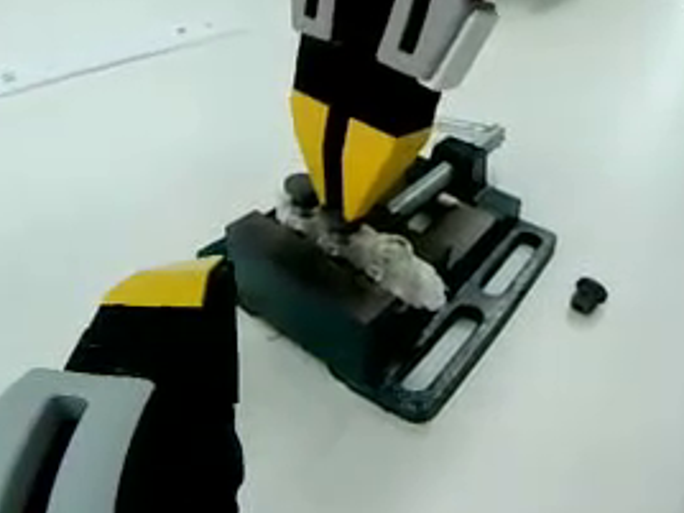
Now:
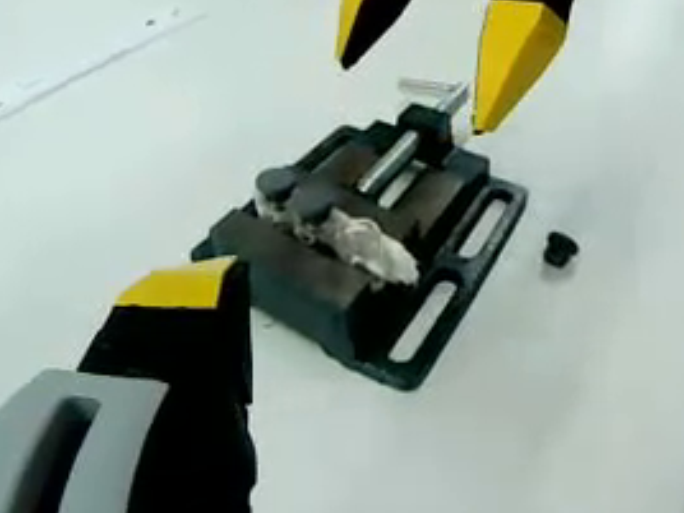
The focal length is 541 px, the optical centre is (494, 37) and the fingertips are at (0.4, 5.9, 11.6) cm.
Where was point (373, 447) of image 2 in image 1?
[378, 476]
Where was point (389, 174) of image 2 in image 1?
[419, 201]
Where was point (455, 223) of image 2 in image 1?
[482, 260]
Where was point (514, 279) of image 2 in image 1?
[538, 320]
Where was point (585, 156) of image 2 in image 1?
[617, 208]
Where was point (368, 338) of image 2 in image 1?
[383, 362]
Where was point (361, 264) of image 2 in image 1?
[385, 283]
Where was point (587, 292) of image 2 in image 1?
[612, 336]
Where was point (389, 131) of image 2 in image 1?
[420, 162]
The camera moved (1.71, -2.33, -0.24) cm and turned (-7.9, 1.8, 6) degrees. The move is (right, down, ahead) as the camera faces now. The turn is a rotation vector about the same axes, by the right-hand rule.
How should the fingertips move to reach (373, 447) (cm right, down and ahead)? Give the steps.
Same point in image 1: (378, 476)
Lens distortion: noticeable, but triangulation still works here
Corrected for the turn = (378, 476) rotated by (7.9, -1.8, -6) degrees = (411, 375)
Shift in y = 375 - 447 = -72 px
Pixels from centre = 375 - 37 = 338 px
Depth = (focal length * move down - pixels from centre * move ahead) / shift = (541 * (-2.33) - 338 * (-0.24)) / (-72) = (-1260.53 - (-81.12)) / (-72) = -1179.41 / (-72) = 16.4 cm
Right of the camera: about -4.8 cm
Down from the camera: about 16.2 cm
From the fingertips = (right, down, depth) - fingertips = (-4.8, 16.2, 16.4) - (0.4, 5.9, 11.6) = (-5.2, 10.3, 4.8) cm
Would closing now pinch that exact spot? no
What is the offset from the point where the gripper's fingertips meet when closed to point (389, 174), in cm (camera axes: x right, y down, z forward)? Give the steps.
Same point in image 1: (419, 201)
Lens distortion: small
Corrected for the turn = (419, 201) rotated by (7.9, -1.8, -6) degrees = (418, 131)
Shift in y = 131 - 174 = -43 px
Pixels from centre = 131 - 37 = 94 px
Depth = (focal length * move down - pixels from centre * move ahead) / shift = (541 * (-2.33) - 94 * (-0.24)) / (-43) = (-1260.53 - (-22.56)) / (-43) = -1237.97 / (-43) = 28.8 cm
Right of the camera: about -5.8 cm
Down from the camera: about 7.6 cm
From the fingertips = (right, down, depth) - fingertips = (-5.8, 7.6, 28.8) - (0.4, 5.9, 11.6) = (-6.2, 1.7, 17.2) cm
Would closing now pinch that exact spot? no
